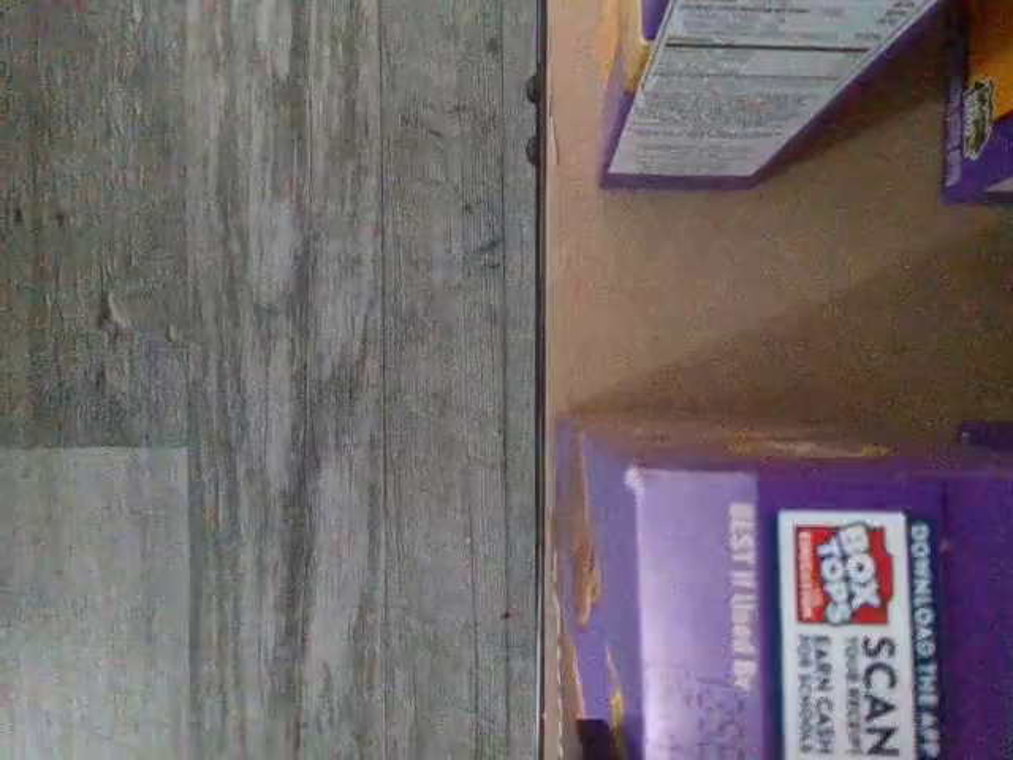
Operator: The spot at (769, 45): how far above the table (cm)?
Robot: Its height is 12.9 centimetres.
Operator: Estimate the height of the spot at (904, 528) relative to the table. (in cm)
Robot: Its height is 20.3 centimetres.
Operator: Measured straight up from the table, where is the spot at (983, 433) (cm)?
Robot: Its height is 1.6 centimetres.
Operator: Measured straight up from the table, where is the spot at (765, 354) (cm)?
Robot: Its height is 0.0 centimetres.
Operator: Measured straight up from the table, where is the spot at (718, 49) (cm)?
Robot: It's 12.7 centimetres up.
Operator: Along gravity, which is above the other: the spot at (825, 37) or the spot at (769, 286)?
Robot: It's the spot at (825, 37).
